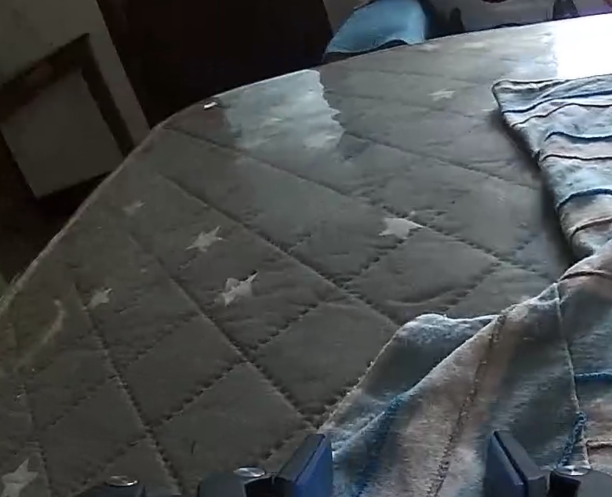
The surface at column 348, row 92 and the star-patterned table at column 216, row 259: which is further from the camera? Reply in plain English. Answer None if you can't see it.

For the surface at column 348, row 92 versus the star-patterned table at column 216, row 259, the deeper object is the surface at column 348, row 92.

